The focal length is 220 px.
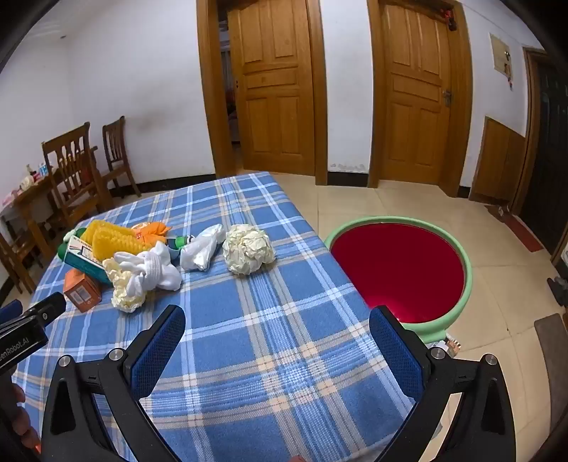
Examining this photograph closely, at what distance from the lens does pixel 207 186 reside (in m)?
0.475

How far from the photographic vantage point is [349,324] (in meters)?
0.181

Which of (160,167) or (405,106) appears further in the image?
(160,167)

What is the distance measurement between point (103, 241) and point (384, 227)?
0.448 meters

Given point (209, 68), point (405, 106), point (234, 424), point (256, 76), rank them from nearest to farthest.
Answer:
1. point (234, 424)
2. point (209, 68)
3. point (405, 106)
4. point (256, 76)

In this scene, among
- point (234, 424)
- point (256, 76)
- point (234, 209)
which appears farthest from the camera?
point (256, 76)

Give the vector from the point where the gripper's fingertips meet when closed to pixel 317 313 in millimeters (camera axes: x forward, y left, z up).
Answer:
(66, -34, -29)

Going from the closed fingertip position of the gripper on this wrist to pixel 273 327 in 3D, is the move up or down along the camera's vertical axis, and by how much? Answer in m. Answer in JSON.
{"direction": "down", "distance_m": 0.039}

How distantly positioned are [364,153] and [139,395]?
1843mm

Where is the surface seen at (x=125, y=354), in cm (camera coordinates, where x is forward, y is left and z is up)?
(6.1, 5.9, -4.3)

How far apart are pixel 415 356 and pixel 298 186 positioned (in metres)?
1.796

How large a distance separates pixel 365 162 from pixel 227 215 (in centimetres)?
159.5

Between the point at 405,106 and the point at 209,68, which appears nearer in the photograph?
the point at 209,68

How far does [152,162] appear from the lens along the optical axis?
182.1 centimetres

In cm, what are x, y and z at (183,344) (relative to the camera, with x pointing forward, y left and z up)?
(17.5, 9.0, -9.4)

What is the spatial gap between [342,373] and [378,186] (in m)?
1.886

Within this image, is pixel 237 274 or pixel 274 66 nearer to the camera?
pixel 237 274

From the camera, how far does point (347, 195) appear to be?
160.4 cm

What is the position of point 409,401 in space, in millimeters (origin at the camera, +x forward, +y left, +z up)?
(113, -100, -121)

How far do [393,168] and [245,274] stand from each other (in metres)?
2.015

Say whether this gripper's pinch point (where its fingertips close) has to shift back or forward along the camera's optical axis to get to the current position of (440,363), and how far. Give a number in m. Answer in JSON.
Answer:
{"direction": "back", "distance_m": 0.074}

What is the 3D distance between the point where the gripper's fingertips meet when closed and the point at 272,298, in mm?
87

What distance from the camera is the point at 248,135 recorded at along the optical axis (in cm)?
195.5

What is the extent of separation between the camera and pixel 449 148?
4.791ft

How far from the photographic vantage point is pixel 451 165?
4.889 ft

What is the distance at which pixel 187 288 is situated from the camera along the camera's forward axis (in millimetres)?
233

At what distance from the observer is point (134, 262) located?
19.2 cm
